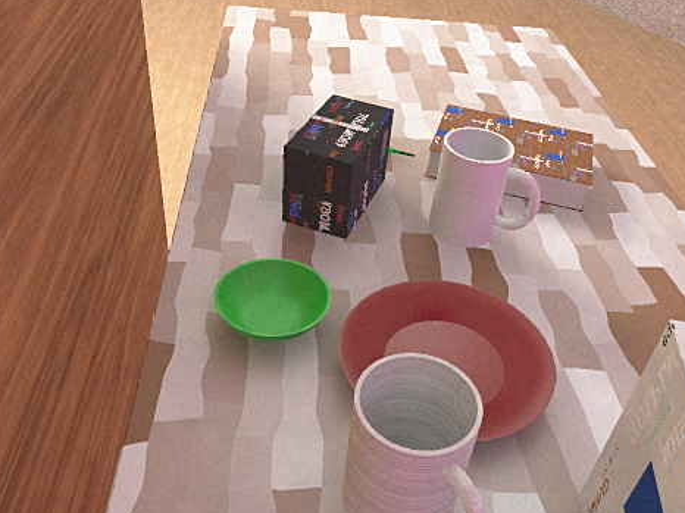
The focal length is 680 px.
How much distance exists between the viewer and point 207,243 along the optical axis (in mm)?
641

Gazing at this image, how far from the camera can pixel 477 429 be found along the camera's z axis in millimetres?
376

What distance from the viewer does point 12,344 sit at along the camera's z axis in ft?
2.100

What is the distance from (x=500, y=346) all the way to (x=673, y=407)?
22.6cm

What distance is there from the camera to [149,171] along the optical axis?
123.7cm

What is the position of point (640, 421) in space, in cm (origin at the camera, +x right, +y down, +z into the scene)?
(16.5, 9.1, 37.0)

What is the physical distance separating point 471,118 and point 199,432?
0.506m

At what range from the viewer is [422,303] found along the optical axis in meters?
0.581

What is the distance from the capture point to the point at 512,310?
57.2cm

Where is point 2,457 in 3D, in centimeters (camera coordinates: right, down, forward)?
(-30.4, 18.0, 62.3)

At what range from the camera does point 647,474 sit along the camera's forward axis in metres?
0.350

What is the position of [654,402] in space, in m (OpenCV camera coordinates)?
(0.166, 0.077, 0.355)

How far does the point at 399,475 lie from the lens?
14.77 inches

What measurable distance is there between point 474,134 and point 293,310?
0.823 feet

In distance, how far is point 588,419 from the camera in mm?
508
